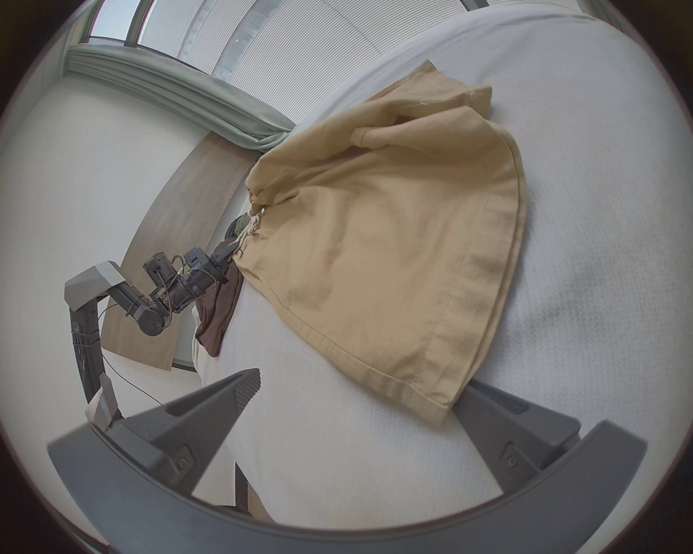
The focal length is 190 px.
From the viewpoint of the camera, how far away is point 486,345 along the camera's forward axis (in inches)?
2.69

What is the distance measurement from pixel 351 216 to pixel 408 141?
82 millimetres

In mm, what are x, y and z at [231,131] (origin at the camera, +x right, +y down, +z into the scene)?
(-739, -941, 899)

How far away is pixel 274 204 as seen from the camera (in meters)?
0.329

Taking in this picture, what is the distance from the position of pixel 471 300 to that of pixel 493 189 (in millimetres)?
67

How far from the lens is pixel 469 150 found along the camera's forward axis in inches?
3.76

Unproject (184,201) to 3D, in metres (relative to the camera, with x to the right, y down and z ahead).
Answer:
(-0.891, -0.419, 0.789)

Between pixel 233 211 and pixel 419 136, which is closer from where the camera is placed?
pixel 419 136

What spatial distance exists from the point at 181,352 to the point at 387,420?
107.4 cm

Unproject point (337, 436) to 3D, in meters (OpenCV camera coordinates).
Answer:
(-0.006, 0.106, 0.101)

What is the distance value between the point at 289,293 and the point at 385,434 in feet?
0.544

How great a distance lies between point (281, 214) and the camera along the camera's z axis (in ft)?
0.991

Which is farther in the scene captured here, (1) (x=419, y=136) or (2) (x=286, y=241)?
(2) (x=286, y=241)

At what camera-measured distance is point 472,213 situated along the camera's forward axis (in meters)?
0.092

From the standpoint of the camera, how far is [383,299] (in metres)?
0.119

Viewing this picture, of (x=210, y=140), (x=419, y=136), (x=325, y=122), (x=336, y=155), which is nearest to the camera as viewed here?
(x=419, y=136)

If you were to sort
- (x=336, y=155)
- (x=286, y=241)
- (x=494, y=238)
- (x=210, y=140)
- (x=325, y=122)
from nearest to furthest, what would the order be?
(x=494, y=238) < (x=325, y=122) < (x=336, y=155) < (x=286, y=241) < (x=210, y=140)

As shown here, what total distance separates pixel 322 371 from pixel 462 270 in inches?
4.65

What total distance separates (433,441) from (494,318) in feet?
0.213

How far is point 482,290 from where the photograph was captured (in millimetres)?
78

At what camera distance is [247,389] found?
0.076 metres

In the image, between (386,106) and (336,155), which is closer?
(386,106)

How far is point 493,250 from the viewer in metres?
0.078
